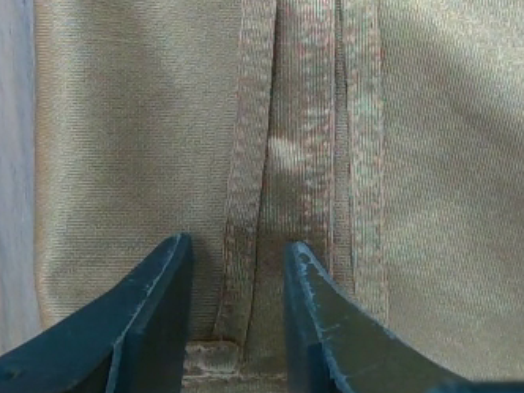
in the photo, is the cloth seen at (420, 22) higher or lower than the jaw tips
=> Higher.
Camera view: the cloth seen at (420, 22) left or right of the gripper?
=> Right.
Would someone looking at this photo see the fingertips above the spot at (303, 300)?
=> Yes.
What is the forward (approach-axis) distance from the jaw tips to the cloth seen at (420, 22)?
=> Approximately 3.5 cm.
